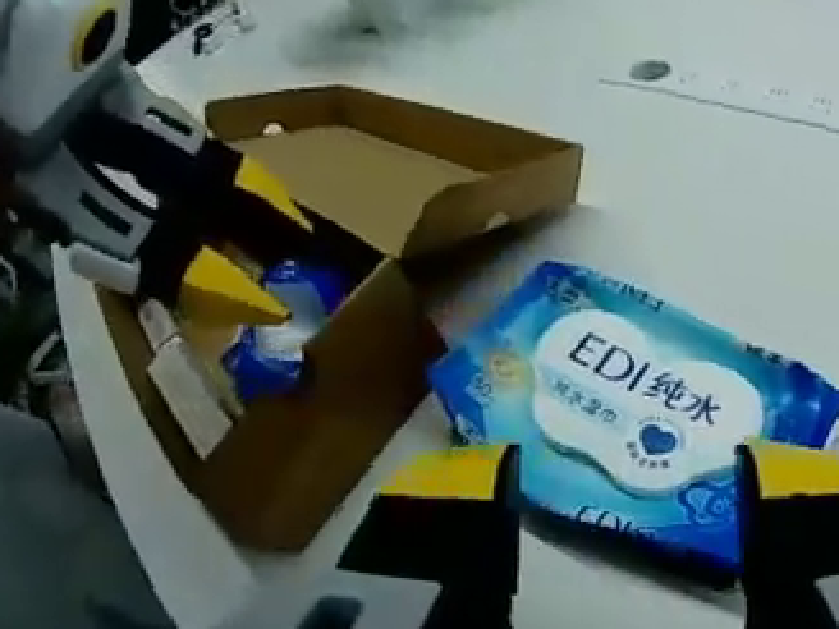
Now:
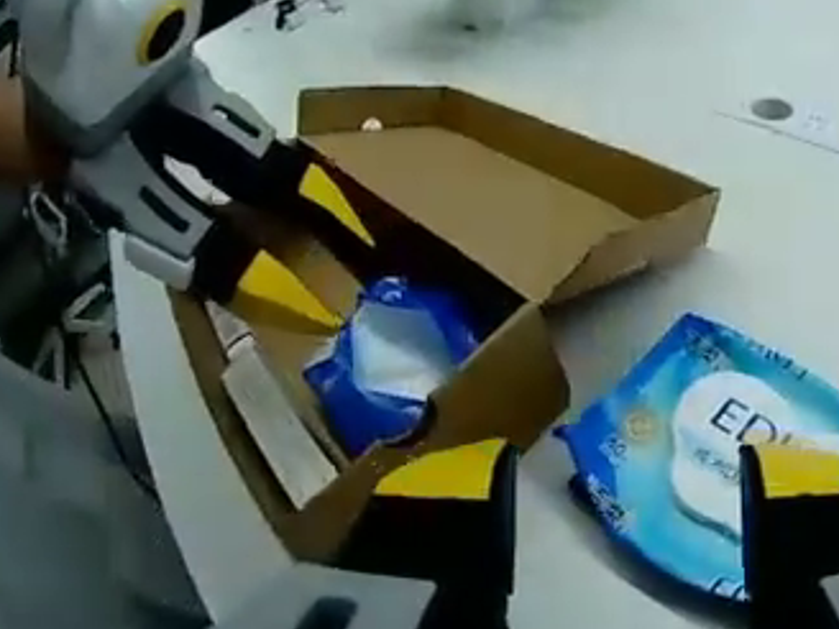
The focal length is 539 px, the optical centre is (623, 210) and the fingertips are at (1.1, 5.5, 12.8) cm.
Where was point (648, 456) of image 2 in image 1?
[514, 395]
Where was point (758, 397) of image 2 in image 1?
[616, 331]
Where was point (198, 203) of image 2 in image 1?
[138, 204]
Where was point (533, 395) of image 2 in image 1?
[407, 348]
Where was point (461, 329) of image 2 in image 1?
[341, 295]
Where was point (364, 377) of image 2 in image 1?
[263, 348]
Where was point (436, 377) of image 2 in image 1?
[310, 335]
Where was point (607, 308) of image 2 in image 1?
[475, 264]
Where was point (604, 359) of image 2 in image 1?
[471, 309]
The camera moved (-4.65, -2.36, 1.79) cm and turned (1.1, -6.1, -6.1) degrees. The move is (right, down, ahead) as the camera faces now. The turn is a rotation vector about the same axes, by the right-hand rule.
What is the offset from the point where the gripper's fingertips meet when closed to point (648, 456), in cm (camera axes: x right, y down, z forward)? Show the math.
Match in image 1: (514, 395)
Lens distortion: too large to triangulate
Estimated depth ≈ 22.1 cm
Right of the camera ≈ 1.1 cm
Down from the camera ≈ 10.9 cm
Offset = (right, down, depth) - fingertips = (1.1, 10.9, 22.1) - (1.1, 5.5, 12.8) = (0.0, 5.4, 9.3) cm
Between the fingers? no
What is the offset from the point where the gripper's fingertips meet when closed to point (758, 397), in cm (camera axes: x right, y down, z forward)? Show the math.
Match in image 1: (616, 331)
Lens distortion: too large to triangulate
Estimated depth ≈ 23.7 cm
Right of the camera ≈ 6.3 cm
Down from the camera ≈ 8.8 cm
Offset = (right, down, depth) - fingertips = (6.3, 8.8, 23.7) - (1.1, 5.5, 12.8) = (5.2, 3.3, 10.9) cm
Between the fingers? no
